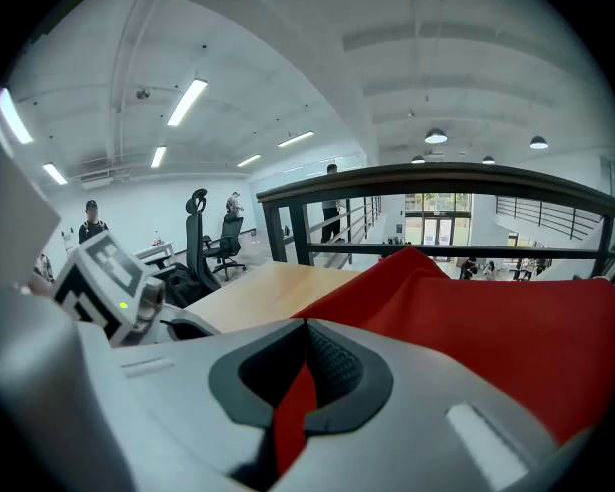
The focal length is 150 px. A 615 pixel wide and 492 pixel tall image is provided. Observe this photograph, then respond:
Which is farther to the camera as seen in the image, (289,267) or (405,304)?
(289,267)

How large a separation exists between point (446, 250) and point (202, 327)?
0.59 meters

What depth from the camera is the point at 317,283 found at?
36.2 cm

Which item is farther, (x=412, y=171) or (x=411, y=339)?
(x=412, y=171)

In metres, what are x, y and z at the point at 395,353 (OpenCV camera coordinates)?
(0.045, 0.055, 0.060)

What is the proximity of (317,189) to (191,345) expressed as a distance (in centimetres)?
47.5

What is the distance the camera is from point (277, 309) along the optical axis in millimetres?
284

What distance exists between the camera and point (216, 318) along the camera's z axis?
0.26m

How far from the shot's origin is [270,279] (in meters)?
0.41

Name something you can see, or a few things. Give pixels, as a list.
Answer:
- tablecloth (483,313)

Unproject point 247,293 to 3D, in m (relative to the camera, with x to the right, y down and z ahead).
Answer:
(-0.150, 0.119, 0.350)

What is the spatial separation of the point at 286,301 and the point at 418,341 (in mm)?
246

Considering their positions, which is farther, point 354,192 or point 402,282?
point 354,192

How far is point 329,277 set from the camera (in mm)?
384

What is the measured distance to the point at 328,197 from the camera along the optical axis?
18.08 inches

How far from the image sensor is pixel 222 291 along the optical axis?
14.34 inches

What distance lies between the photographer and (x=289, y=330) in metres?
0.09

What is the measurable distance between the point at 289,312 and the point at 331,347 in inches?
8.19
